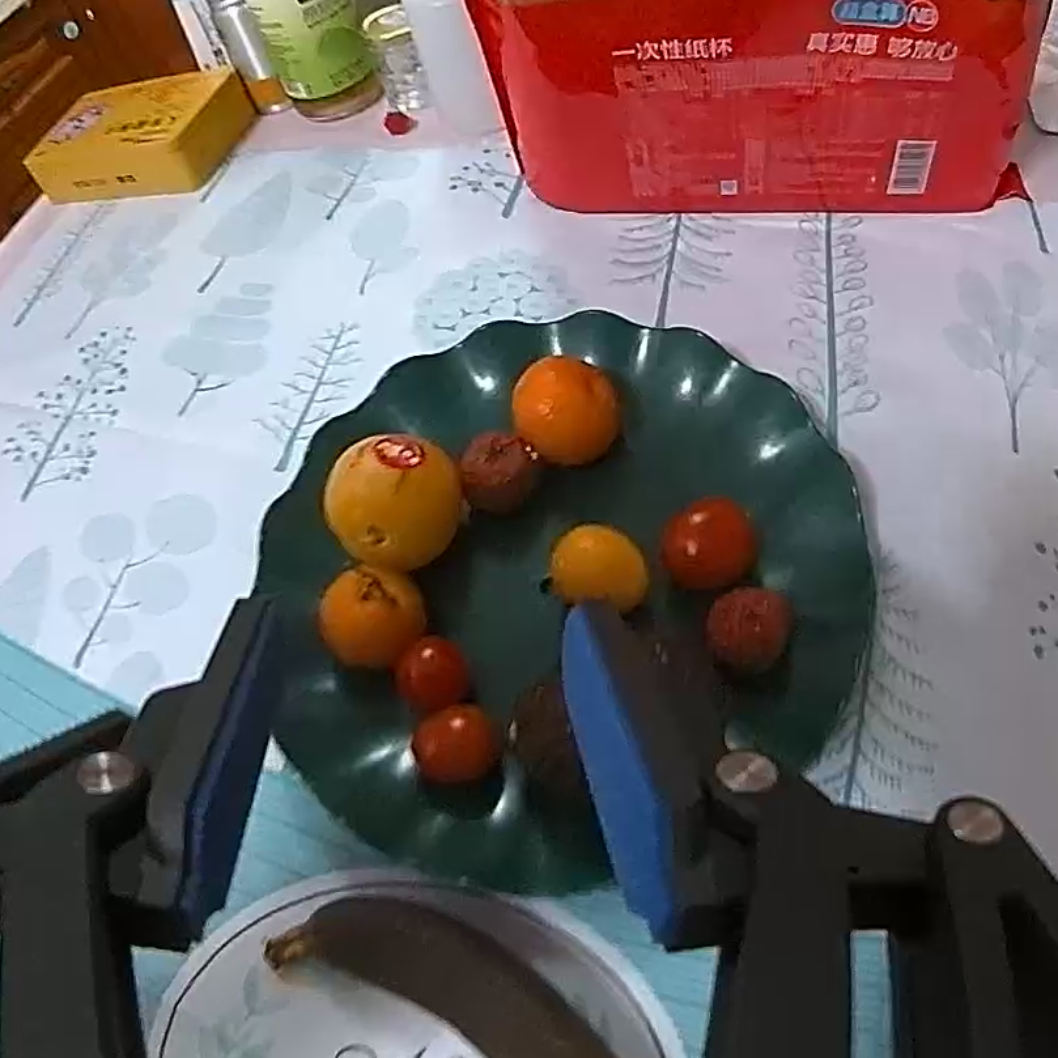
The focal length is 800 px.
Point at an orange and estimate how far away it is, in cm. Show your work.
Location: (566, 411)
Opposite edges: (566, 356), (566, 466)
Size in the image = 466 - 356 = 110 px
Physical size ≈ 4.4 cm
Depth = focal length · physical size / size in the image = 800 · 4.4 / 110 = 32.0 cm
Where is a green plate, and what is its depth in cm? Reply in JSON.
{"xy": [705, 423], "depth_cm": 32.1}
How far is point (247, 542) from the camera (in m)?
0.364
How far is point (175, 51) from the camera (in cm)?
68.5
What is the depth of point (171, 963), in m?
0.251
